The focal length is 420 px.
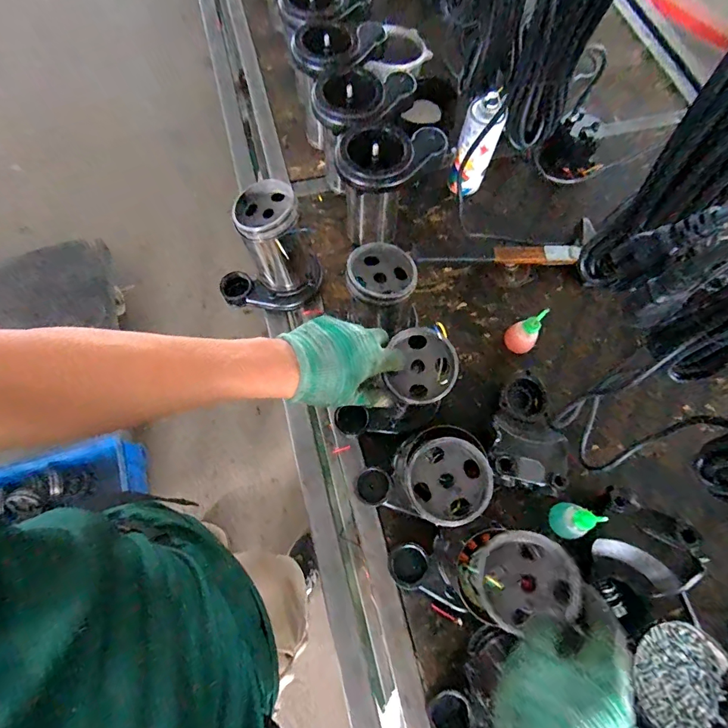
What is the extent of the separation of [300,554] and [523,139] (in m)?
1.18

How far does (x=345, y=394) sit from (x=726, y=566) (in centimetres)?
61.0

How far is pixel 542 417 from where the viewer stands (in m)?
0.65

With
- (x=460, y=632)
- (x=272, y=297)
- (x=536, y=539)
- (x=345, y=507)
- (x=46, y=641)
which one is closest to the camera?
(x=46, y=641)

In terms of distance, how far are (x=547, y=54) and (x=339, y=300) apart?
43.4 cm

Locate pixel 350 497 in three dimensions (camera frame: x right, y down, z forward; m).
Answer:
(-0.021, 0.201, 0.635)

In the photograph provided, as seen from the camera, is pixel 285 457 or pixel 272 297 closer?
pixel 272 297

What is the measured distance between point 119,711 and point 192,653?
110 mm

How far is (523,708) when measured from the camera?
11.72 inches

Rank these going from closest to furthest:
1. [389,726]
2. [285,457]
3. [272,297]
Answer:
[272,297]
[389,726]
[285,457]

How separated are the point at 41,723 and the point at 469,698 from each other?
0.48 m

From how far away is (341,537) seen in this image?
24.44 inches

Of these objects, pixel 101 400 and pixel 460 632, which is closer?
pixel 101 400

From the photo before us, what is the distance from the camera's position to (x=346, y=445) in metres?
0.65

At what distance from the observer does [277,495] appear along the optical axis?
141.6 cm

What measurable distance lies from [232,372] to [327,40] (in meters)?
0.67

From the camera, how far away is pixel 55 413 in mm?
322

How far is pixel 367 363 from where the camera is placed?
1.444 ft

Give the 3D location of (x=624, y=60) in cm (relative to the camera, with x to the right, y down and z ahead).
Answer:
(62.5, -72.9, 101.0)

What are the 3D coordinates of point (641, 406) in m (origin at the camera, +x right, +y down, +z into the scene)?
(0.451, 0.069, 0.684)

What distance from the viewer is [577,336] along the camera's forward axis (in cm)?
73.2

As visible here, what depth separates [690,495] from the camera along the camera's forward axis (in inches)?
23.57

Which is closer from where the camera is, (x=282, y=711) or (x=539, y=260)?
(x=539, y=260)
